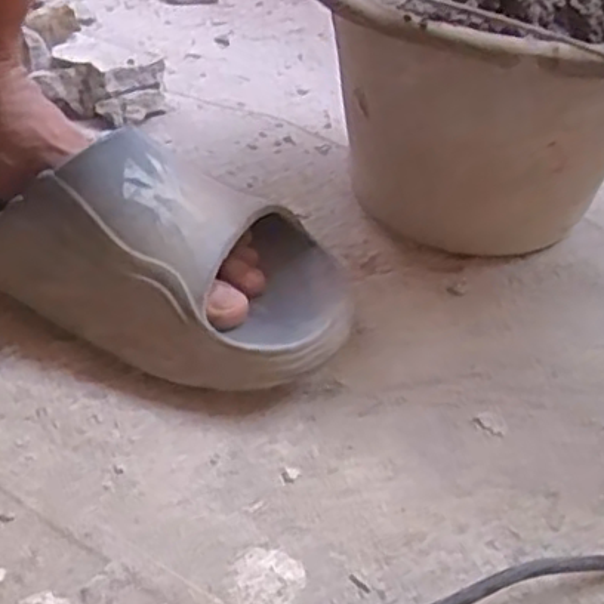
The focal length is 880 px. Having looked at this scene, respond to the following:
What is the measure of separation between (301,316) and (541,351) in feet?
0.453

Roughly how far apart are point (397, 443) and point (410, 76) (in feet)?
0.625

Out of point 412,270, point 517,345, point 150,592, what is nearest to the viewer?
point 150,592

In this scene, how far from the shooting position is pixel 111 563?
362 mm

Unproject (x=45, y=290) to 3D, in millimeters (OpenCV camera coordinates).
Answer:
(-131, -6, 450)

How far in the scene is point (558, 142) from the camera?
1.548 feet

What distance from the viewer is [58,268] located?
0.441 metres

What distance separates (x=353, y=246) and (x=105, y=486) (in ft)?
0.751

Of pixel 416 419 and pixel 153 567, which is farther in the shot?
pixel 416 419

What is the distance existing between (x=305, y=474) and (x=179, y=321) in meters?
0.092

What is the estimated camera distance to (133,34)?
79.0cm

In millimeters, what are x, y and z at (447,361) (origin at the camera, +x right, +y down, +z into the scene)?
(78, 32, 473)

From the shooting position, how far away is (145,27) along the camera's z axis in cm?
79.9

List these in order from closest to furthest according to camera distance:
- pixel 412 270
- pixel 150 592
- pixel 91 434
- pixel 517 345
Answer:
pixel 150 592, pixel 91 434, pixel 517 345, pixel 412 270

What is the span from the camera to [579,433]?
0.440 m

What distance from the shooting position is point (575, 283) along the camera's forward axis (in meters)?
0.538

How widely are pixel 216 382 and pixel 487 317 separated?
17.1 centimetres

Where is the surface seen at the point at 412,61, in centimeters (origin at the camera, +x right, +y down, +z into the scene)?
(5.8, -12.6, 45.1)

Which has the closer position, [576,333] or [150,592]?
[150,592]

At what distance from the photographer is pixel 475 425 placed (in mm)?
436

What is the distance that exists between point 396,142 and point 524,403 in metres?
0.165

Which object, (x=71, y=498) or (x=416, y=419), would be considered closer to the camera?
(x=71, y=498)

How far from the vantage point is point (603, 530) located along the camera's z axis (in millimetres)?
392
